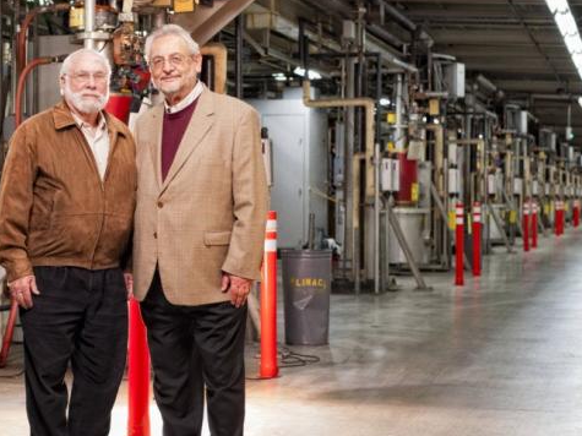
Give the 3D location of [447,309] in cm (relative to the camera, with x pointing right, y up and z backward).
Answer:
(162, -95, -1289)

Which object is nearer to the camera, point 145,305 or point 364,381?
point 145,305

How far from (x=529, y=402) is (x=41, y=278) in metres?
3.56

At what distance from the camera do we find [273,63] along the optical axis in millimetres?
19443

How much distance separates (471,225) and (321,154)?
9.62 feet

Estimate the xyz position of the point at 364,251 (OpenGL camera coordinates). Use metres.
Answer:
(0.91, -0.42, -15.37)

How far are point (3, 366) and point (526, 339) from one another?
4389 mm

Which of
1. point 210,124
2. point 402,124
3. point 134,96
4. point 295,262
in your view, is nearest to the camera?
point 210,124

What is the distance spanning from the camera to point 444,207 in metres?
19.3

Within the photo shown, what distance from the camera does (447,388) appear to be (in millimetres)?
7584

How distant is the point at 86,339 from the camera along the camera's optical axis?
4.62m

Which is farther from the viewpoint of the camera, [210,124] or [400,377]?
[400,377]

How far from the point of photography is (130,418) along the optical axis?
229 inches

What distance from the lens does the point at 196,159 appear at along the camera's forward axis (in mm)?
4540

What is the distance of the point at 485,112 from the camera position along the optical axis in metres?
25.4

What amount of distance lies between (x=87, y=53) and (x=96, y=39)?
3.21m

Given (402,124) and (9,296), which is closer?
(9,296)

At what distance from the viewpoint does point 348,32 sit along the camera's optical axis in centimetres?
1516

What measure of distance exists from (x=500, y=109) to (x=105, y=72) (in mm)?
25929

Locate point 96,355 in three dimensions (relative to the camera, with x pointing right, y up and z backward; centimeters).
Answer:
(-74, -52, -463)

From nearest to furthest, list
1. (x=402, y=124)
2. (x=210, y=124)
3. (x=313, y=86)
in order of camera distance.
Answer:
(x=210, y=124)
(x=402, y=124)
(x=313, y=86)

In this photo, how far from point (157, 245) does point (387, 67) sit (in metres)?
14.1

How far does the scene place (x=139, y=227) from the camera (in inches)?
182
